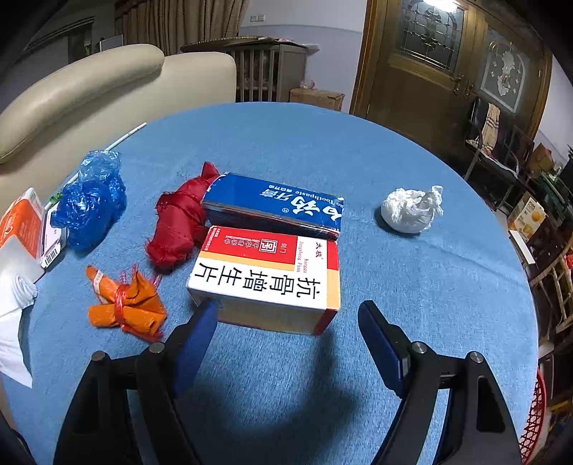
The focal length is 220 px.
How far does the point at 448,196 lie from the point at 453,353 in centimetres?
25.2

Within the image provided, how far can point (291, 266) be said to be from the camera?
117mm

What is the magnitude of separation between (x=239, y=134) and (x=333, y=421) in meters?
0.400

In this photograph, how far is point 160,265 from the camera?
0.485 ft

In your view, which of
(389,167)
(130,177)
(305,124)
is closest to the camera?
(130,177)

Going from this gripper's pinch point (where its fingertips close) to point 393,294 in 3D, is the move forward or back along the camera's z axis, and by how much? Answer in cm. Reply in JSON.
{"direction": "forward", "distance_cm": 3.0}

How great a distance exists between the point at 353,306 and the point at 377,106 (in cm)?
248.0

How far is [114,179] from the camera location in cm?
18.8

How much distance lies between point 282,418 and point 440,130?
8.798ft

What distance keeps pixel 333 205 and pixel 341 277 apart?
0.197 feet

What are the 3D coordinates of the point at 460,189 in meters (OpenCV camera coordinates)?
(0.322, -0.105, 0.302)

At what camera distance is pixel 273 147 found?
12.10 inches

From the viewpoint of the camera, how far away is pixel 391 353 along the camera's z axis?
7.1cm

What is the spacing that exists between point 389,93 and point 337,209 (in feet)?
8.001

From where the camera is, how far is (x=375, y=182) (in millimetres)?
268

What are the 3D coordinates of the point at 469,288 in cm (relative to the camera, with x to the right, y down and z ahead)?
(19.0, 4.5, 16.6)

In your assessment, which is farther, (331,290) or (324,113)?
(324,113)

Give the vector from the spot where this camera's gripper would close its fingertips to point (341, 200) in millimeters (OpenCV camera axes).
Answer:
(39, -66, 17)

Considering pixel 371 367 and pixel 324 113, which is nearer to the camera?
pixel 371 367

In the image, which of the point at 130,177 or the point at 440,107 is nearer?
the point at 130,177

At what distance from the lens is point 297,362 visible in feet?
0.413

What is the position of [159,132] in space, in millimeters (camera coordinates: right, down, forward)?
(-261, -235, 359)

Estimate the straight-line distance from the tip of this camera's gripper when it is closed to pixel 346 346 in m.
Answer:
0.053

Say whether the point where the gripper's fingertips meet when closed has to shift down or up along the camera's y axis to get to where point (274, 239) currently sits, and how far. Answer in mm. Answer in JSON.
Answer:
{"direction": "up", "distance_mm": 39}

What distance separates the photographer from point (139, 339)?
122 millimetres

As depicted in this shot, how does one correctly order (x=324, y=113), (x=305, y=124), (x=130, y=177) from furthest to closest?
(x=324, y=113)
(x=305, y=124)
(x=130, y=177)

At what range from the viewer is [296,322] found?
12.3cm
